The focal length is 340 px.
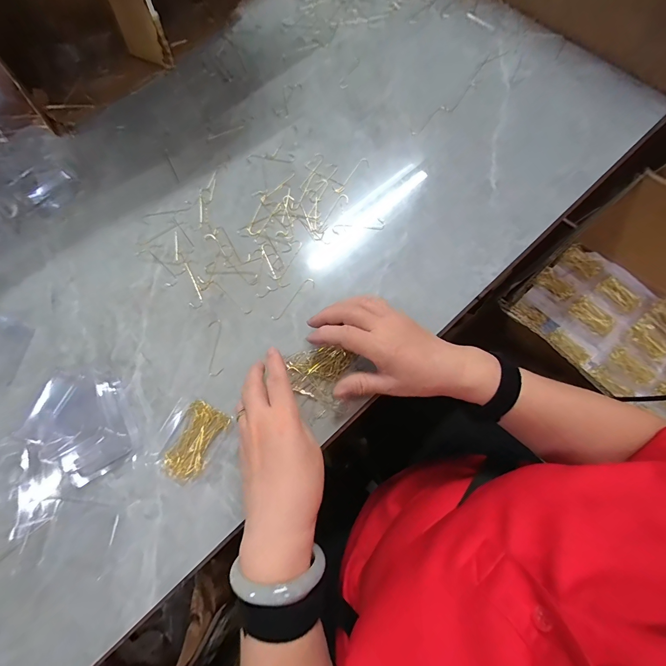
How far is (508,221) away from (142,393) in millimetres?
459

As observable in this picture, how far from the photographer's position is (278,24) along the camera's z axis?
526 millimetres

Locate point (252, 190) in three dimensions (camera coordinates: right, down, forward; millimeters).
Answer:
(-104, -183, 430)

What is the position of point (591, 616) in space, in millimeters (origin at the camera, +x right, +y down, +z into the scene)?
(132, 144, 171)

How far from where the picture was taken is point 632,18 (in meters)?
0.476

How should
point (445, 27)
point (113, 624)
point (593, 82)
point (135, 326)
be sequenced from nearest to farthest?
point (113, 624), point (135, 326), point (593, 82), point (445, 27)

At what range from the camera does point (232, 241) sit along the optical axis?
0.407m

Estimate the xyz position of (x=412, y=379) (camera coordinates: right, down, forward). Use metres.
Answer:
(0.072, 0.042, 0.306)

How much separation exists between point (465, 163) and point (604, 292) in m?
0.407

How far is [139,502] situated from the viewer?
0.328 m

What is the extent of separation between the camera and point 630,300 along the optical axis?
23.82 inches

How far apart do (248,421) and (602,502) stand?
25.5 cm

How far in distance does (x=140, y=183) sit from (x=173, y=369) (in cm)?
26.2

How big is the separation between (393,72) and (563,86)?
232 mm

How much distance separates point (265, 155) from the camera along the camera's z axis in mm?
447

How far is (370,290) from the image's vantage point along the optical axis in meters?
0.380

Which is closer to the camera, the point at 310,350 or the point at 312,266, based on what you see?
the point at 310,350

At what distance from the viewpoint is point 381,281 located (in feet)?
1.253

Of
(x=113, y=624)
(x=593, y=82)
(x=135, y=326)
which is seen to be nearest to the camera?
(x=113, y=624)

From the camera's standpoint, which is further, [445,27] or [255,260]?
[445,27]

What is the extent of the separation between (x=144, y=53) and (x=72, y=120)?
142mm

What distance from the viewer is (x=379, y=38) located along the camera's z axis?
0.512m

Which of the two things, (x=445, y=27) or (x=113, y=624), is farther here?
(x=445, y=27)
